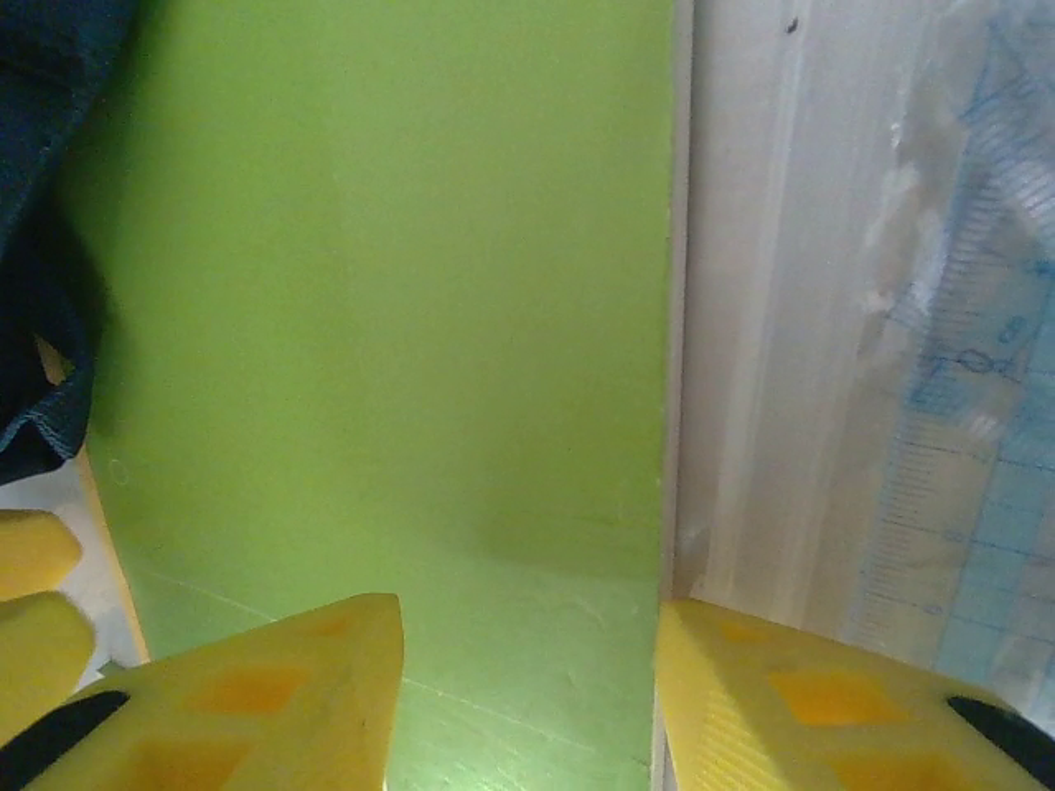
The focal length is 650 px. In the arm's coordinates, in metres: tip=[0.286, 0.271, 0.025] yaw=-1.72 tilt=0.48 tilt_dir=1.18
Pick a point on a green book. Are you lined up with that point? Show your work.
Green book: pixel (379, 330)
Spot straight below the gripper: (549, 605)
Offset right in the picture ≈ -0.028 m
Offset up in the picture ≈ 0.039 m
Picture right, in the arm's axes = (cos(yaw), sin(yaw)) = (cos(-1.72), sin(-1.72)) = (-0.149, -0.989)
Picture up, in the arm's axes = (-sin(yaw), cos(yaw)) = (0.989, -0.149)
Move = offset right * picture right + offset up * picture up = -0.028 * (-0.149, -0.989) + 0.039 * (0.989, -0.149) = (0.043, 0.022) m
Goal = tip + move = (0.286, 0.271) + (0.043, 0.022) = (0.329, 0.293) m
Length of the move = sqrt(0.043^2 + 0.022^2) = 0.048 m
Lined up (within 0.02 m)? 0.048 >= 0.02, so no
